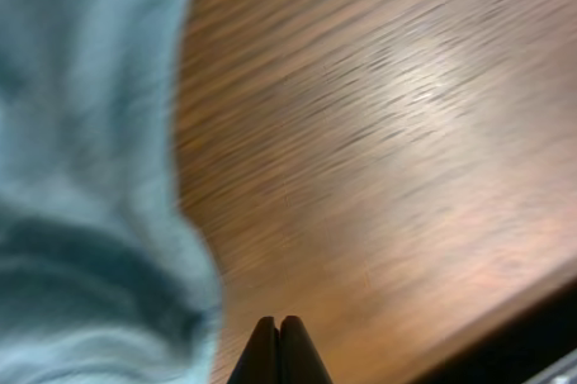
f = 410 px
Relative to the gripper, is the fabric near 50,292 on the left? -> Yes.
